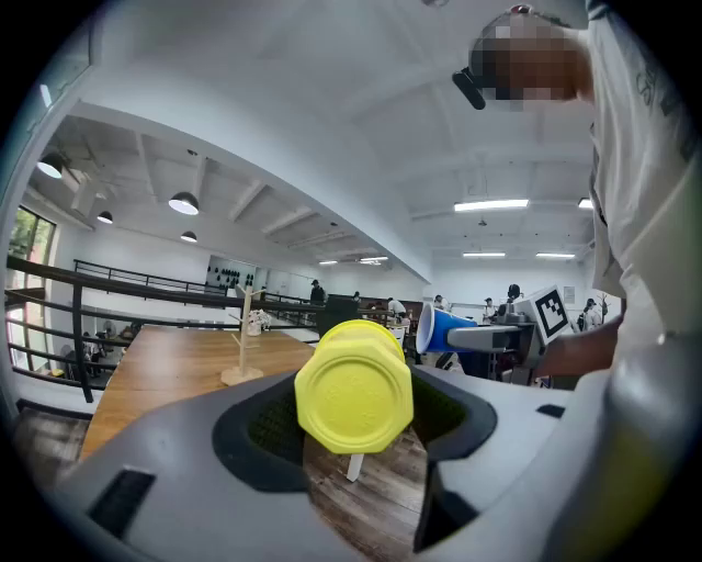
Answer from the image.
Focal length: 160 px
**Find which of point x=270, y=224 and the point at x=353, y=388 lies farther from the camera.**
point x=270, y=224

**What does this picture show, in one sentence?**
It shows a wide-angle view from a gripper in a large white indoor space, with a person standing close by on the right.

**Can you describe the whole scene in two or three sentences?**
A gripper is in the foreground with a bright yellow object between its jaws, near a wooden table with a branched wooden stand on it. A person in a light-coloured shirt is close by on the right, next to another gripper with a blue object and a black-and-white square marker. Behind them is a large white room with black railings, ceiling lights and several people in the distance.

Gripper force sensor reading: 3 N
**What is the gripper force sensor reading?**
It reads 3 N.

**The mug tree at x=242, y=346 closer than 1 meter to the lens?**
yes

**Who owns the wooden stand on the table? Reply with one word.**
Unknown

